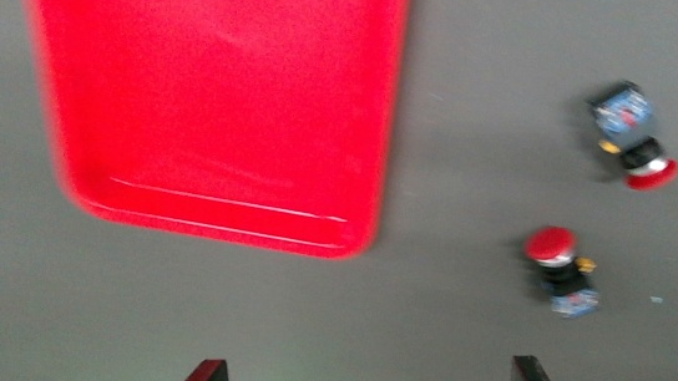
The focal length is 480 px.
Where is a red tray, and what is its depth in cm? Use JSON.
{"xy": [223, 65], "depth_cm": 38.1}
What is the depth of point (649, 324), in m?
0.451
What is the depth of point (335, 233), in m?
0.423
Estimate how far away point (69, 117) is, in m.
0.389
